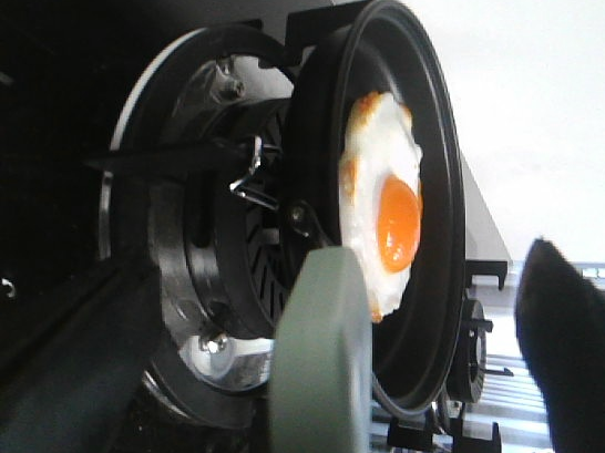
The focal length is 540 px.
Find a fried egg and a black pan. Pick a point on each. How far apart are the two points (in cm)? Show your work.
Fried egg: at (380, 185), depth ≈ 24.3 cm
Black pan: at (382, 53), depth ≈ 26.0 cm
Offset in the image plane ≈ 6.3 cm
Depth offset = 26.0 − 24.3 = 1.7 cm
Total distance = √(offset in the image plane² + depth offset²) = √(6.3² + 1.7²) = 6.5 cm
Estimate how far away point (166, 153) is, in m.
0.152
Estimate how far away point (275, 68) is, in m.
0.278
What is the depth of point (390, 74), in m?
0.271
